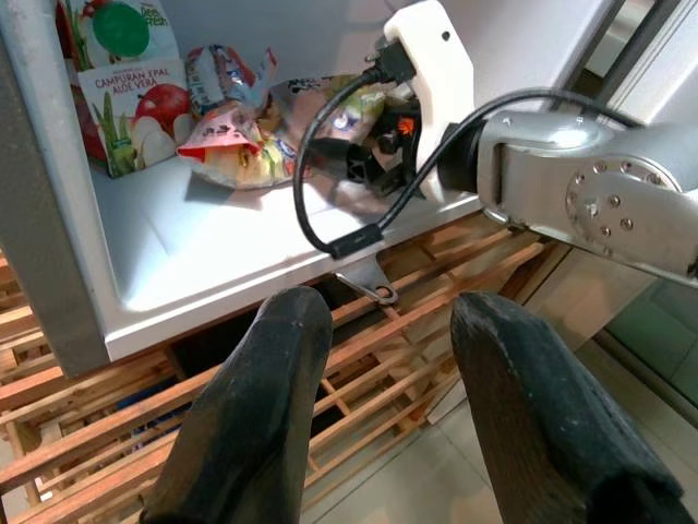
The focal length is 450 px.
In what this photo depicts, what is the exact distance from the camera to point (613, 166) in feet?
0.602

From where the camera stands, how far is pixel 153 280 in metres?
0.249

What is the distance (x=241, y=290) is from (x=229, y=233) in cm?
4.2

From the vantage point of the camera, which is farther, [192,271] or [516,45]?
[516,45]

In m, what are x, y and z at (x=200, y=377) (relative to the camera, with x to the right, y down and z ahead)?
(-0.082, 0.062, 0.240)

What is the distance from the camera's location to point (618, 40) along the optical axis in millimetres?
305

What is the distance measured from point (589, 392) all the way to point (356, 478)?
33.83 inches

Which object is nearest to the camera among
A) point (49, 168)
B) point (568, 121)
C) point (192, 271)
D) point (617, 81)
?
point (49, 168)

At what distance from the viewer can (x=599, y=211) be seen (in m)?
0.194

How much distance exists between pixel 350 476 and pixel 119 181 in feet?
2.354

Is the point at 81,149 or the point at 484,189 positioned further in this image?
the point at 484,189

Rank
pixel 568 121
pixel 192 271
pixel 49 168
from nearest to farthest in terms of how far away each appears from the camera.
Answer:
pixel 49 168 < pixel 568 121 < pixel 192 271

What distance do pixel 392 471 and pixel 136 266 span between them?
0.750 m

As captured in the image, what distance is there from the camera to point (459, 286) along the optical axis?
34.7cm

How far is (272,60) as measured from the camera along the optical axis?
0.319m

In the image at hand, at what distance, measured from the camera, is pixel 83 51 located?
0.828ft

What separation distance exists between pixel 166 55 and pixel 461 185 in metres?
0.205

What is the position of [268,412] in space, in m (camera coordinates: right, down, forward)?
(-0.011, 0.020, 0.060)

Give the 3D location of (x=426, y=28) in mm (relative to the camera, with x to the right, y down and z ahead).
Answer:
(41, -126, 237)

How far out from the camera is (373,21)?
42.9 centimetres

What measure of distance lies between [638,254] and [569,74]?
208 mm

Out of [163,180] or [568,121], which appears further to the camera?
[163,180]

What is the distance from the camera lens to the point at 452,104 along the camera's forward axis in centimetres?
24.8
